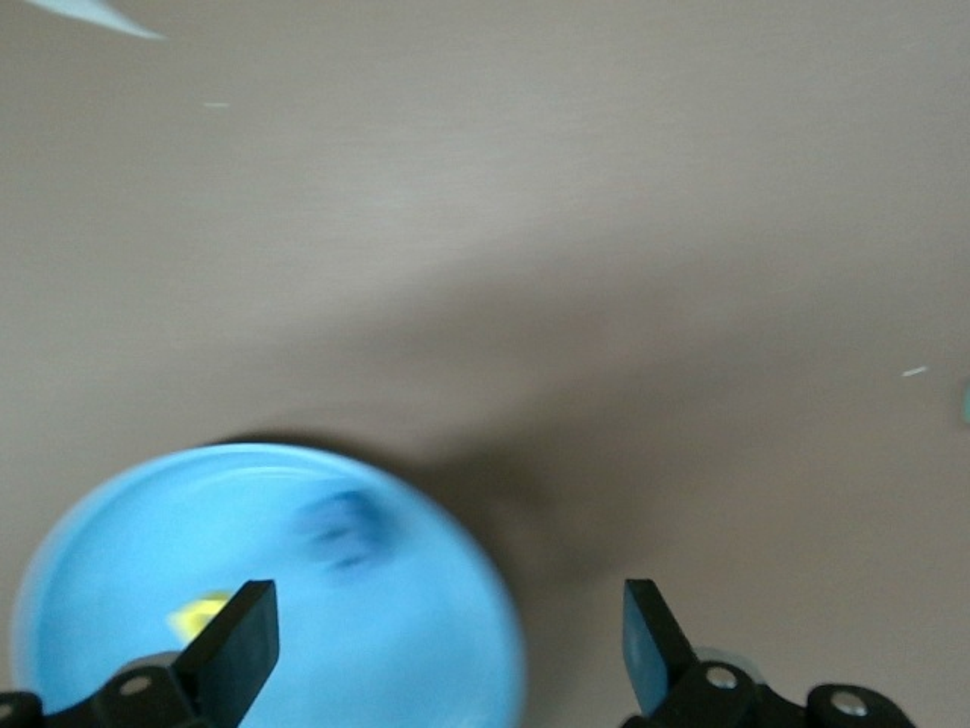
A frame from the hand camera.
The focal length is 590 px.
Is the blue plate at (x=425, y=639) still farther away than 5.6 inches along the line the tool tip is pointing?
No.
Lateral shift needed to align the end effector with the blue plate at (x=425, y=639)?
Maybe 0.7 inches left.
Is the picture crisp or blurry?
Blurry
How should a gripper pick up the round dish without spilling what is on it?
Grip the rim, keep it level
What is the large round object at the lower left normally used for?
It is normally used for holding or serving food.
